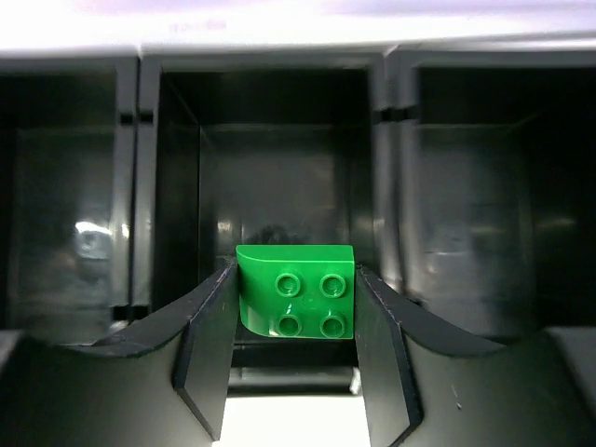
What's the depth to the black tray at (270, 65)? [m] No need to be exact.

0.17 m

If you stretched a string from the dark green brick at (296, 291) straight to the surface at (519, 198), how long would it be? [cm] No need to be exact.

19 cm

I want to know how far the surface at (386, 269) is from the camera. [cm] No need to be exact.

16 cm

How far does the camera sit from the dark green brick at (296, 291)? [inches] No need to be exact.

5 in

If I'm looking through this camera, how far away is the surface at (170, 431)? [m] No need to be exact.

0.07 m

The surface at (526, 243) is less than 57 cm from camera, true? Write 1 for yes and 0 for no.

1

